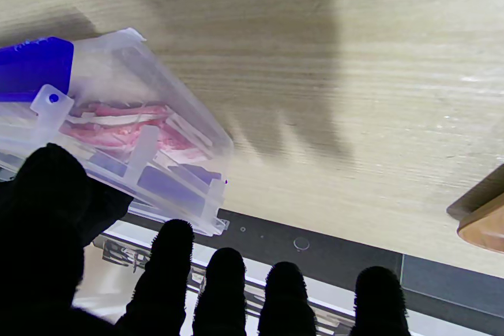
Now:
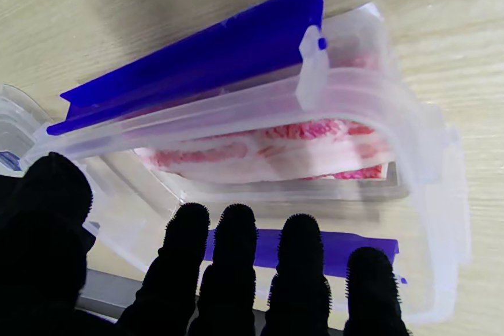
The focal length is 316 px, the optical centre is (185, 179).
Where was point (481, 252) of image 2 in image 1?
[294, 179]
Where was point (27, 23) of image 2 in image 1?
out of view
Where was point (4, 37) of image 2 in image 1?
out of view
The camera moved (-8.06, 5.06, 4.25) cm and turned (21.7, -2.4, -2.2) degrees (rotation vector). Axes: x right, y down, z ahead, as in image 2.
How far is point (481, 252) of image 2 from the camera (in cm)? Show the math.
In image 1: (294, 179)
Lens distortion: small
Corrected for the turn = (294, 179) rotated by (-21.7, 2.4, 2.2) degrees = (316, 311)
Parallax in x = 316 − 481 = -165 px
Pixels from centre = 316 − 185 = 131 px
Depth = (focal length × move right − pixels from centre × move ahead) ÷ parallax = (316 × (-8.06) − 131 × 4.25) ÷ (-165) = (-2546.96 − 556.75) ÷ (-165) = -3103.71 ÷ (-165) = 18.8 cm
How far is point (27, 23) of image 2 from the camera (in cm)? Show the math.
In image 1: out of view, so can't triangulate
Estimated depth ≈ 17.9 cm
